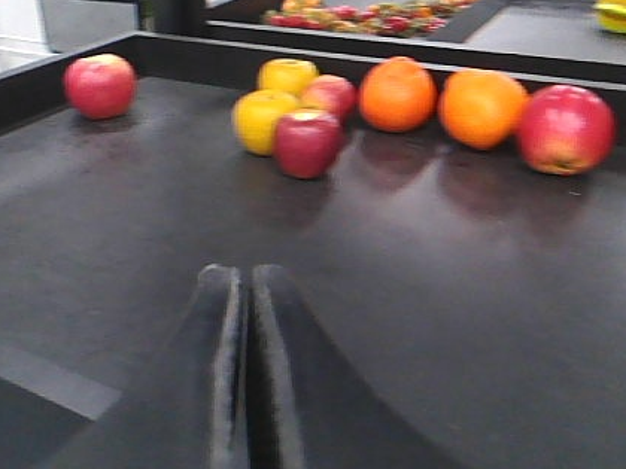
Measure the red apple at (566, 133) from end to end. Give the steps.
True span ≈ 9.7 cm
Endpoints: (566, 85), (566, 174)
Span in the image = 174 - 85 = 89 px
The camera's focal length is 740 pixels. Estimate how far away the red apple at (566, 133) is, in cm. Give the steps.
Distance = focal length * true span / span in the image = 740 * 9.7 / 89 = 80.7 cm
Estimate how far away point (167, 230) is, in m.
0.73
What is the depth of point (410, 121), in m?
0.93
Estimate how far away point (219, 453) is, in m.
0.07
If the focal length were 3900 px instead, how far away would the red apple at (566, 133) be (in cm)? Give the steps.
Distance = focal length * true span / span in the image = 3900 * 9.7 / 89 = 425.1 cm
